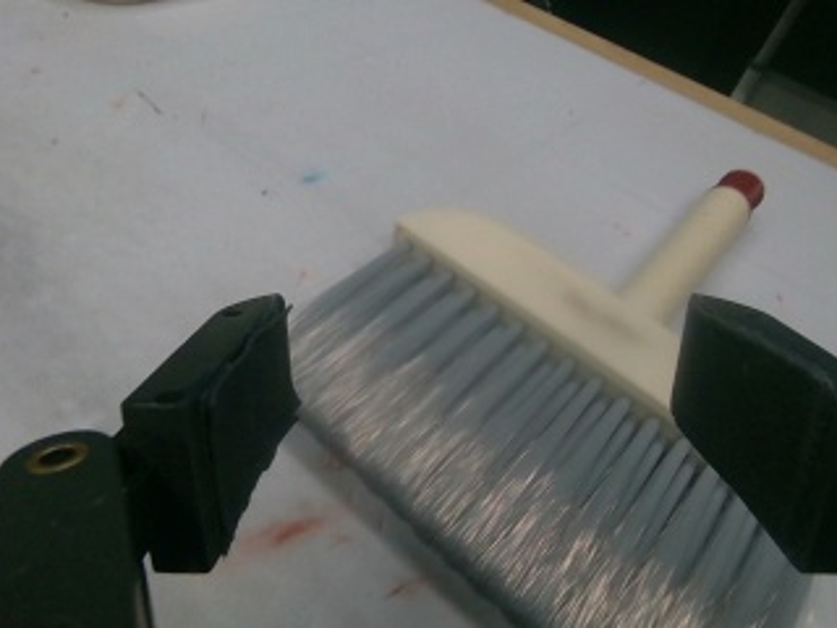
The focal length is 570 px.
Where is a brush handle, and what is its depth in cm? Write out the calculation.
Pixel: (660, 286)
Edge pixels: (678, 228), (716, 260)
Apparent size = sqrt((716 - 678)^2 + (260 - 228)^2) = 50 px
True size ≈ 2.0 cm
Depth = focal length * true size / apparent size = 570 * 2.0 / 50 = 22.8 cm
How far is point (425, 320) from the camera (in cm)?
17.5
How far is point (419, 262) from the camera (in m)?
0.189
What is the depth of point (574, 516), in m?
0.141
